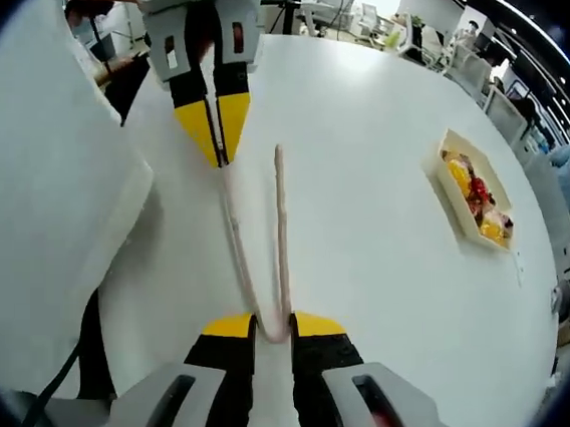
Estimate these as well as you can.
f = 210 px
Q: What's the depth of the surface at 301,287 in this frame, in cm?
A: Its depth is about 15.2cm.
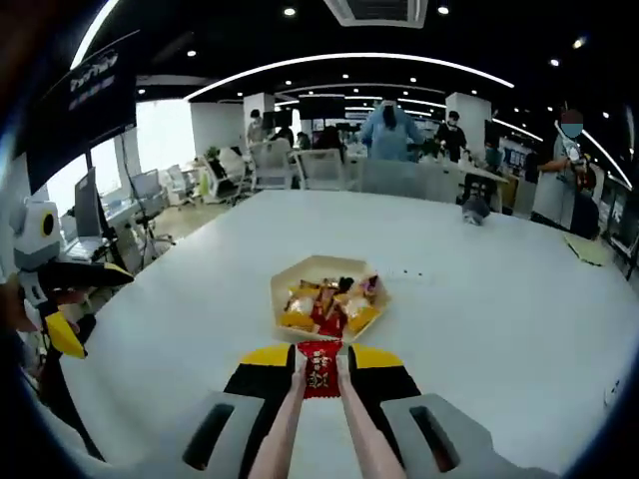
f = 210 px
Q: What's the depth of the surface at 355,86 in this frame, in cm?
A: Its depth is about 478.5cm.
